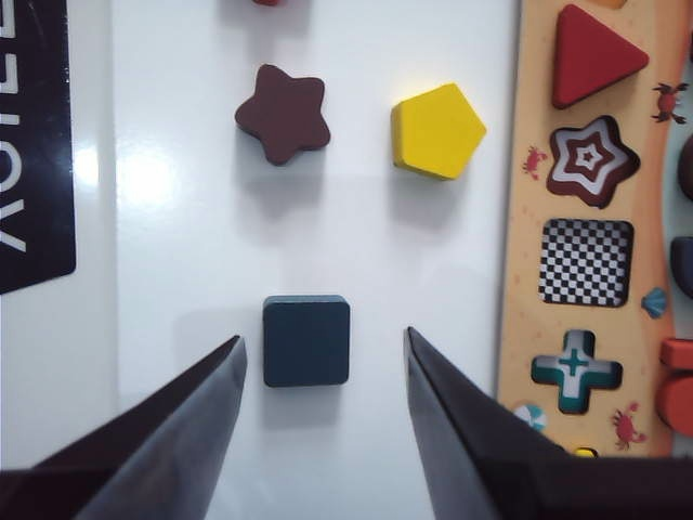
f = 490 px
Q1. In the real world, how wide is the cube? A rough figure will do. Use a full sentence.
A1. The cube is approximately 3 cm in width.

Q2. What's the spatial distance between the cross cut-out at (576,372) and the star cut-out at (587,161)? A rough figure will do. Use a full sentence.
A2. The actual distance between the cross cut-out at (576,372) and the star cut-out at (587,161) is close to 9 cm.

